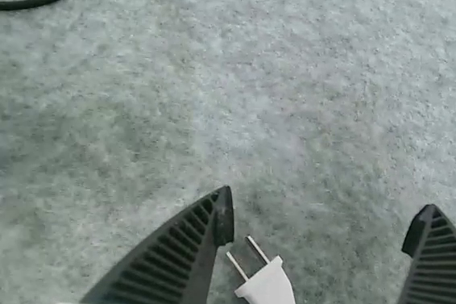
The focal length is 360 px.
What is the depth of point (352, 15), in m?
0.244
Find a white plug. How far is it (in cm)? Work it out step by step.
Position in the image: (267, 290)
Edge pixels: (245, 299), (289, 281)
Size in the image = sqrt((289 - 245)^2 + (299 - 281)^2) = 48 px
Real size ≈ 2.1 cm
Depth = focal length * real size / size in the image = 360 * 2.1 / 48 = 15.8 cm
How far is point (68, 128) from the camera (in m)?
0.175
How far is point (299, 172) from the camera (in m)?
0.193
